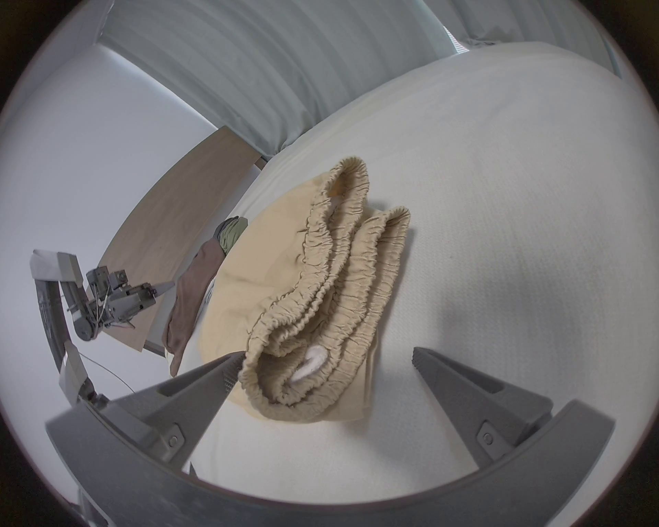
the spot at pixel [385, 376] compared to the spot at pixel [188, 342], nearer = the spot at pixel [385, 376]
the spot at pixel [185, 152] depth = 0.854 metres
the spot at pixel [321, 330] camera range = 0.097 metres
